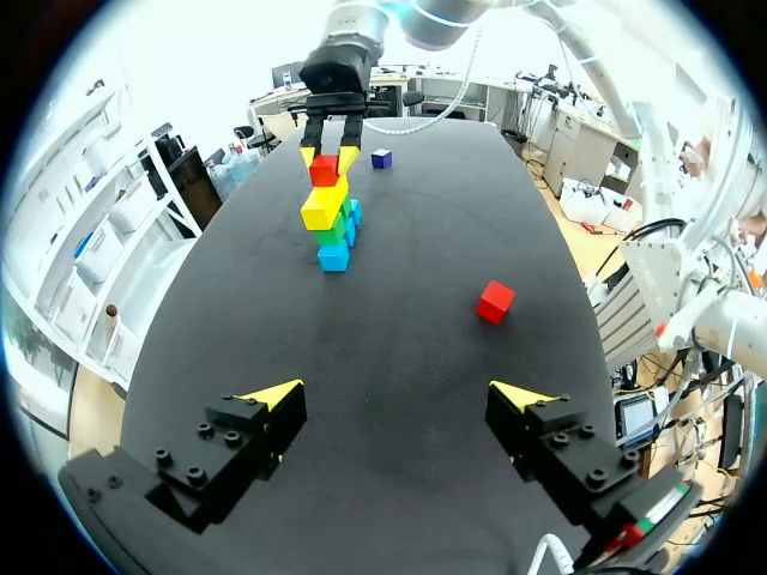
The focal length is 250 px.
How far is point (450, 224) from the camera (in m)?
0.365
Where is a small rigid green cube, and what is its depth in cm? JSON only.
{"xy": [331, 236], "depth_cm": 29.0}
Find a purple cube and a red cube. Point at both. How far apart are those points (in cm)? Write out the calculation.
Purple cube: pixel (381, 156), depth ≈ 45.1 cm
Red cube: pixel (494, 304), depth ≈ 24.8 cm
Offset in the image plane ≈ 31.3 cm
Depth offset = 45.1 − 24.8 = 20.3 cm
Straight-line distance = √(offset in the image plane² + depth offset²) = √(31.3² + 20.3²) = 37.3 cm
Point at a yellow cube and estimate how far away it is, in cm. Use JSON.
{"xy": [320, 209], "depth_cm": 25.6}
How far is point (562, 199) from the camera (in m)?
1.577
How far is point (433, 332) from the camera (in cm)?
26.4
